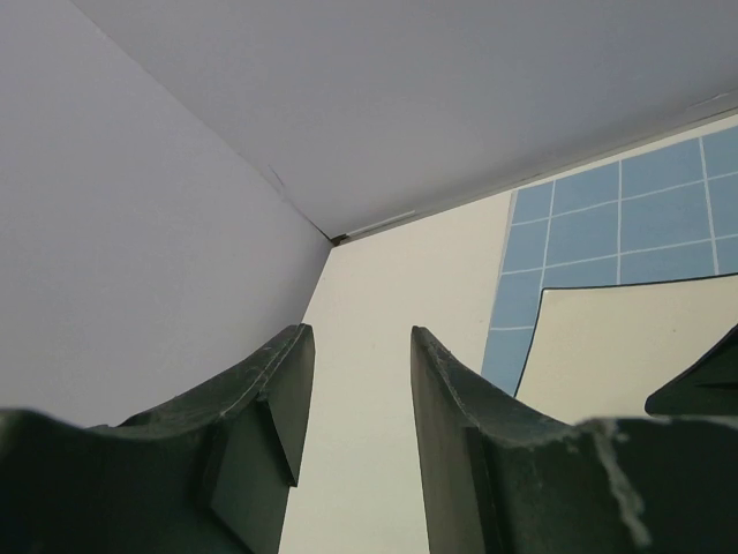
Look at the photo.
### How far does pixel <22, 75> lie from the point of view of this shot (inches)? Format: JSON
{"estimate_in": 22.4}

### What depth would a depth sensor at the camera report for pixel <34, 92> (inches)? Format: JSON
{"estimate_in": 22.7}

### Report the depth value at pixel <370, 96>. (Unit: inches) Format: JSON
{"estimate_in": 25.4}

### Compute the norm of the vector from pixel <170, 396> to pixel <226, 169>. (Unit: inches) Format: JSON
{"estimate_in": 15.2}

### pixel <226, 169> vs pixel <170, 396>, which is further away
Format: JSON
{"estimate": "pixel <226, 169>"}

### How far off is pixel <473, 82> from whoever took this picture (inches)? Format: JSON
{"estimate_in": 23.2}

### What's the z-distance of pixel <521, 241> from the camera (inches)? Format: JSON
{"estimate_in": 23.0}

